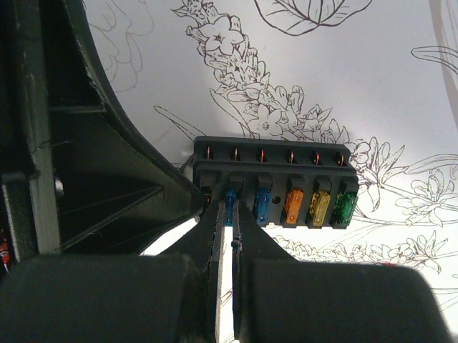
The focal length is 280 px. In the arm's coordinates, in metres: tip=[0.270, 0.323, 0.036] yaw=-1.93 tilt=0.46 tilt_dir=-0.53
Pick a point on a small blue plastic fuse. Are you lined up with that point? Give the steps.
Small blue plastic fuse: at (262, 198)
Where the gripper would land: (218, 179)
Offset right in the image ~ 0.023 m
Offset up in the image ~ 0.004 m
Image right, in the arm's axes = (cos(yaw), sin(yaw)) = (cos(-1.93), sin(-1.93)) = (-0.352, -0.936)
Image up, in the arm's axes = (-sin(yaw), cos(yaw)) = (0.936, -0.352)
Move = offset right * image right + offset up * image up = 0.023 * (-0.352, -0.936) + 0.004 * (0.936, -0.352) = (-0.004, -0.023) m
Goal = tip + move = (0.270, 0.323) + (-0.004, -0.023) = (0.266, 0.300) m
Distance to move = sqrt((-0.004)**2 + (-0.023)**2) = 0.023 m
Lined up (within 0.02 m)? 0.023 >= 0.02, so no
